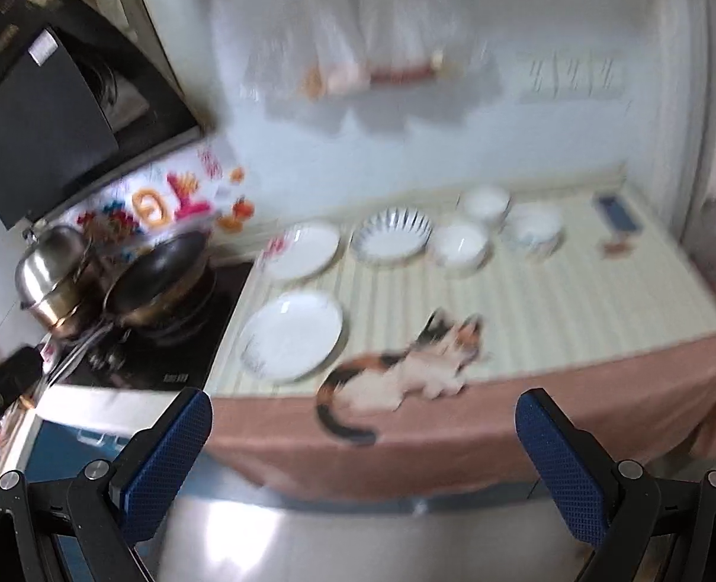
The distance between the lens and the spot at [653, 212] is 647 mm.
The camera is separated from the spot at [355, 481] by 568 mm.
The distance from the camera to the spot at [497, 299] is 607 mm.
